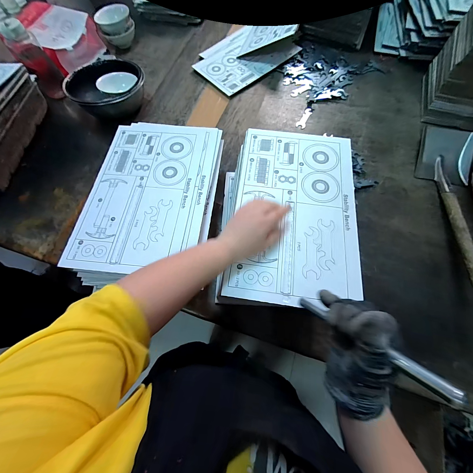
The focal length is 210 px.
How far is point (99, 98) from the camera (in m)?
0.679
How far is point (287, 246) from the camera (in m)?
0.369
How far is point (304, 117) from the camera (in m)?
0.714
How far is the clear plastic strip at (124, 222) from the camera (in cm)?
42.9
